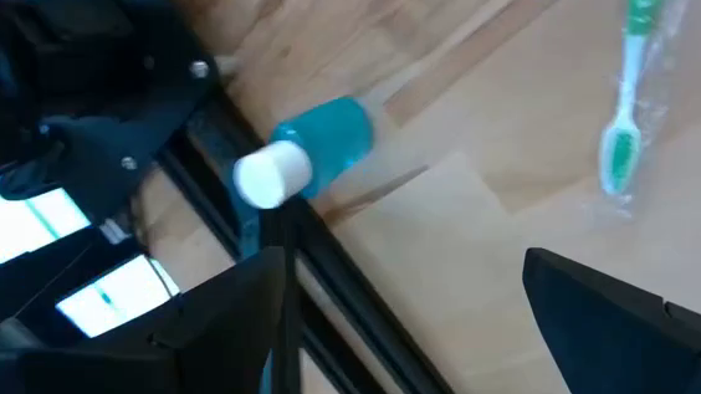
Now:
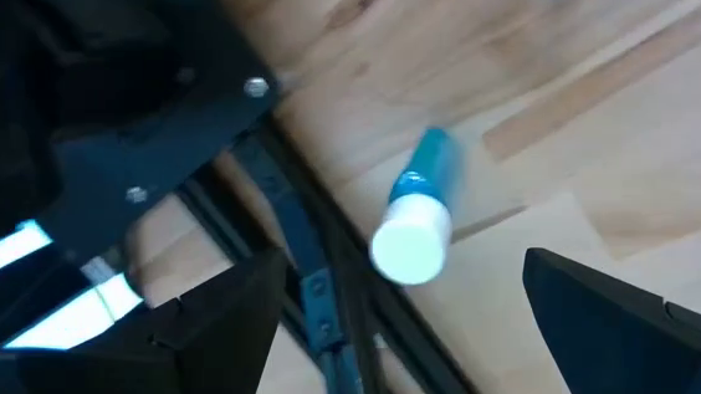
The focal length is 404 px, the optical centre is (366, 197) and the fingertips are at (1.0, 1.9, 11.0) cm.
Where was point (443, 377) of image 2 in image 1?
[376, 324]
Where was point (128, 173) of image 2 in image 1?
[122, 146]
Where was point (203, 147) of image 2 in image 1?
[168, 122]
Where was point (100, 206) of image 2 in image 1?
[105, 174]
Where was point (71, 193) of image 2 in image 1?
[83, 164]
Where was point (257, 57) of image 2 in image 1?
[201, 45]
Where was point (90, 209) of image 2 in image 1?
[99, 177]
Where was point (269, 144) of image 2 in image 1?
[216, 117]
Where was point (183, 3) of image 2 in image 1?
[143, 4]
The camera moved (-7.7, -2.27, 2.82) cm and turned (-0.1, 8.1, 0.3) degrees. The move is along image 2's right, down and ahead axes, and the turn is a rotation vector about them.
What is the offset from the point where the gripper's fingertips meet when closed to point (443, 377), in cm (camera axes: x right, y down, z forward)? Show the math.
In image 1: (376, 324)
Lens distortion: small
Corrected for the turn = (376, 324) rotated by (0.1, -8.1, -0.3) degrees = (319, 324)
Shift in x = 319 - 443 = -124 px
Pixels from centre = 319 - 366 = -47 px
Depth = (focal length × move right - pixels from centre × move ahead) / shift = (404 × (-7.7) - (-47) × 2.82) / (-124) = (-3110.8 - (-132.54)) / (-124) = -2978.26 / (-124) = 24.0 cm
Right of the camera = (x - centre x) × depth / focal length = (443 - 366) × 24.0 / 404 = 4.6 cm
Down from the camera = (y - centre y) × depth / focal length = (377 - 197) × 24.0 / 404 = 10.7 cm
From the fingertips = (right, down, depth) - fingertips = (4.6, 10.7, 24.0) - (1.0, 1.9, 11.0) = (3.6, 8.8, 13.0) cm
If I closed now, would that point be between the fingertips? no
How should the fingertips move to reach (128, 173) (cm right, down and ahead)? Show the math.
In image 1: (122, 146)
Lens distortion: small
Corrected for the turn = (122, 146) rotated by (0.1, -8.1, -0.3) degrees = (36, 141)
Shift in x = 36 - 128 = -92 px
Pixels from centre = 36 - 366 = -330 px
Depth = (focal length × move right - pixels from centre × move ahead) / shift = (404 × (-7.7) - (-330) × 2.82) / (-92) = (-3110.8 - (-930.6)) / (-92) = -2180.2 / (-92) = 23.7 cm
Right of the camera = (x - centre x) × depth / focal length = (128 - 366) × 23.7 / 404 = -14.0 cm
Down from the camera = (y - centre y) × depth / focal length = (173 - 197) × 23.7 / 404 = -1.4 cm
From the fingertips = (right, down, depth) - fingertips = (-14.0, -1.4, 23.7) - (1.0, 1.9, 11.0) = (-15.0, -3.3, 12.7) cm
If I closed now, would that point be between the fingertips? no
